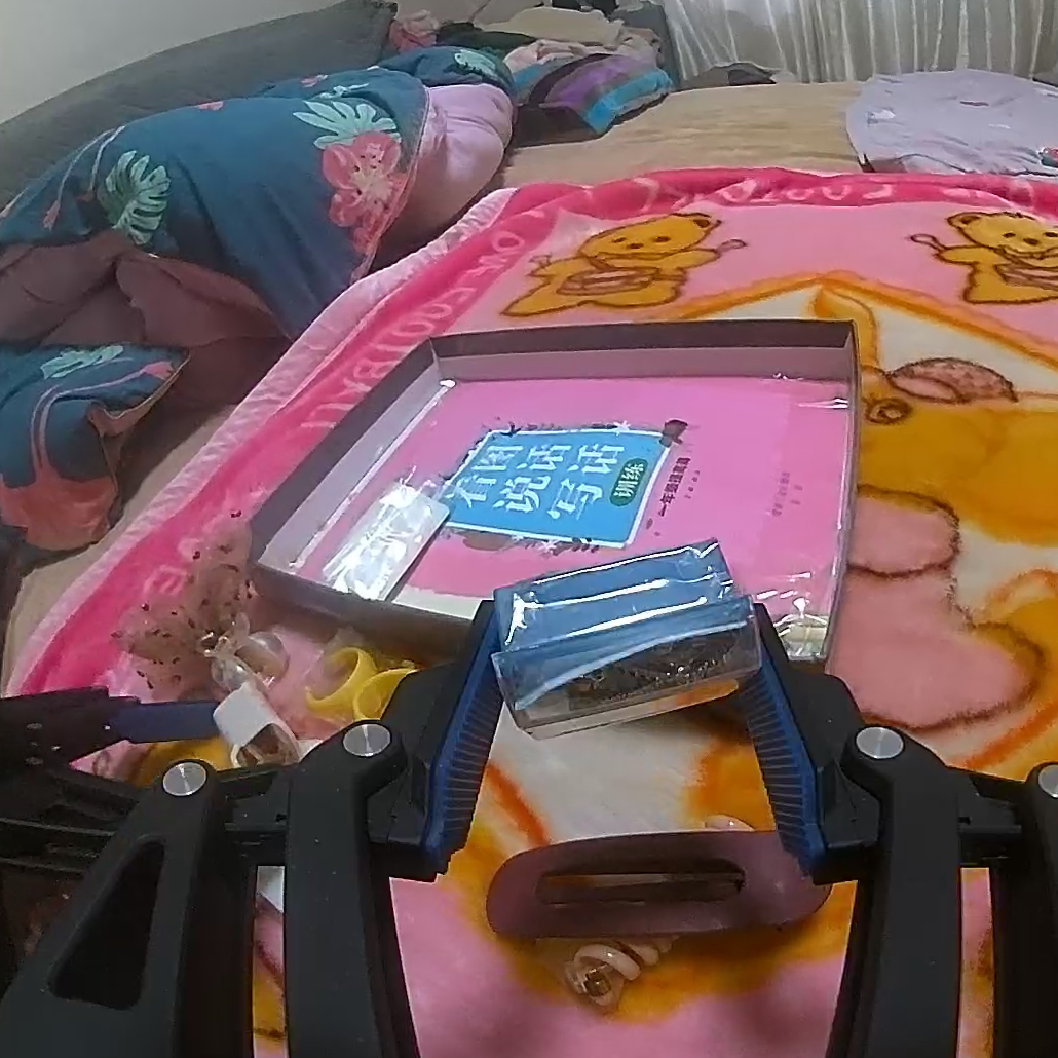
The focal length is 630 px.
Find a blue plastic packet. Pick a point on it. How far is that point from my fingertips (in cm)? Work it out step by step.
Where the fingertips would meet: pixel (626, 637), depth ≈ 12.9 cm
Blue plastic packet: pixel (622, 647), depth ≈ 9.6 cm
Ahead = object depth - fingertip depth = 9.6 - 12.9 = -3.3 cm
Right of the fingertips ≈ -0.1 cm
Down from the fingertips ≈ -0.8 cm
Distance = sqrt(ahead^2 + right^2 + down^2) = sqrt((-3.3)^2 + (-0.1)^2 + (-0.8)^2) = 3.4 cm
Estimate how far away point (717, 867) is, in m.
0.150
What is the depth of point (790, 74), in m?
2.117
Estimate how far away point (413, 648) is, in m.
0.257
